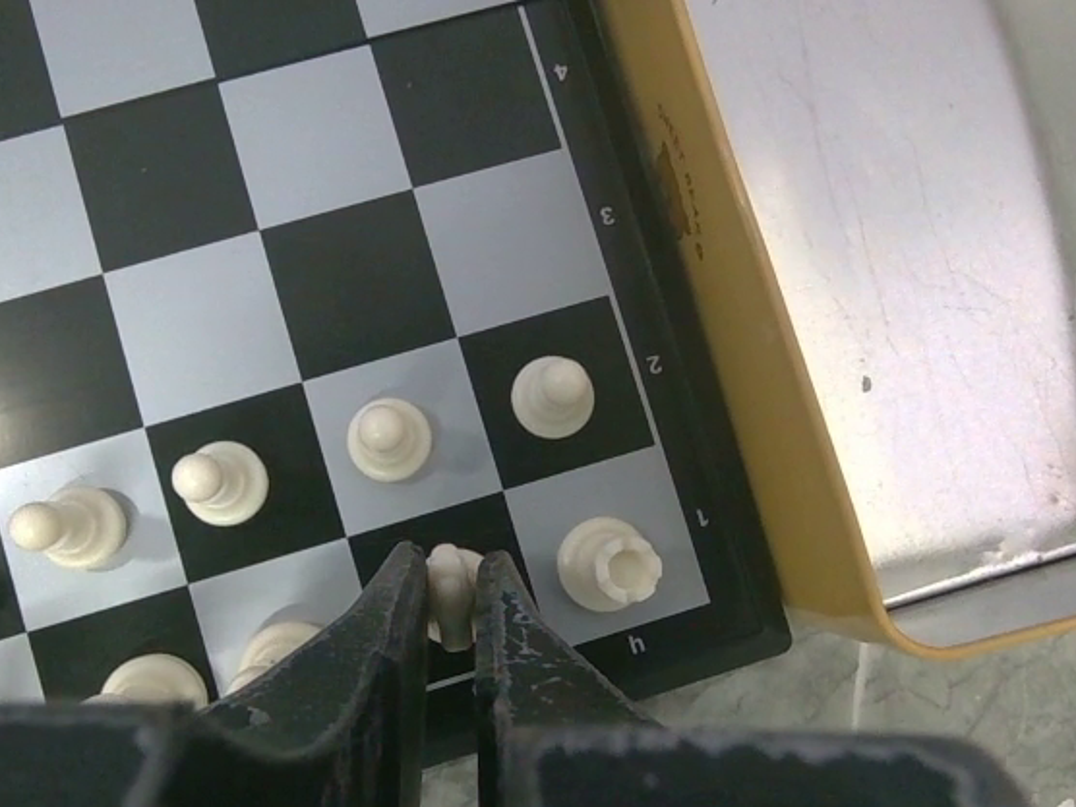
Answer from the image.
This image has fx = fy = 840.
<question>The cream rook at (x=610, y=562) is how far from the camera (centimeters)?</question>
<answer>15.6</answer>
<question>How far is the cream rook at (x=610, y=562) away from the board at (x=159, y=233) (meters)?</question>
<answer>0.109</answer>
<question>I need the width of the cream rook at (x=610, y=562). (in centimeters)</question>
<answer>1.8</answer>
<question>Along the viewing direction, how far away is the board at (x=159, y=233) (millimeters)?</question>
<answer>165</answer>
